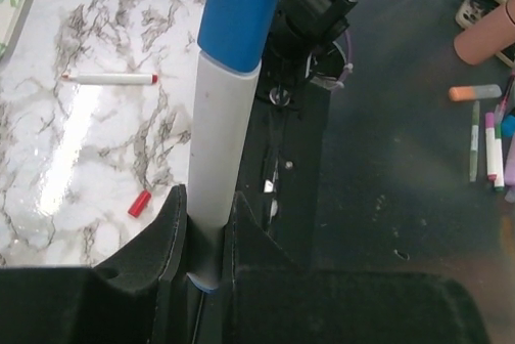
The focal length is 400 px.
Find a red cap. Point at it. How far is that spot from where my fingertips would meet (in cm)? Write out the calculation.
Where the fingertips would meet: pixel (211, 196), depth ≈ 14.9 cm
Red cap: pixel (142, 200), depth ≈ 45.0 cm
Ahead = object depth - fingertip depth = 45.0 - 14.9 = 30.1 cm
Right of the fingertips ≈ -9.0 cm
Down from the fingertips ≈ 4.2 cm
Total distance = sqrt(ahead^2 + right^2 + down^2) = sqrt(30.1^2 + (-9.0)^2 + 4.2^2) = 31.7 cm
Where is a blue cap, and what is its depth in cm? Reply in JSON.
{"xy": [510, 123], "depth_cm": 68.1}
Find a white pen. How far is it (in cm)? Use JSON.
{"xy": [86, 79], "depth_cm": 47.9}
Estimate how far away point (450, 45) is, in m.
0.724
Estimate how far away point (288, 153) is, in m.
0.536
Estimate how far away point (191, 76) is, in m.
0.531
